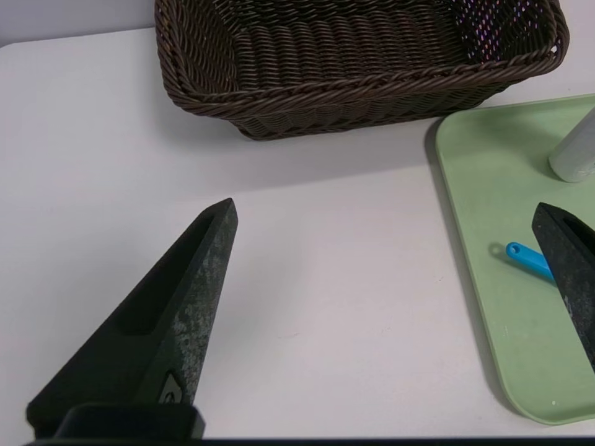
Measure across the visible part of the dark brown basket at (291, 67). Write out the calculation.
Actual size: about 28.0 cm
Edges: (162, 69), (552, 69)
Apparent size = 552 - 162 = 390 px
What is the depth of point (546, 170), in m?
0.365
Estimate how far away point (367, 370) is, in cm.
30.2
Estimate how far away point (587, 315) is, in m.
0.097
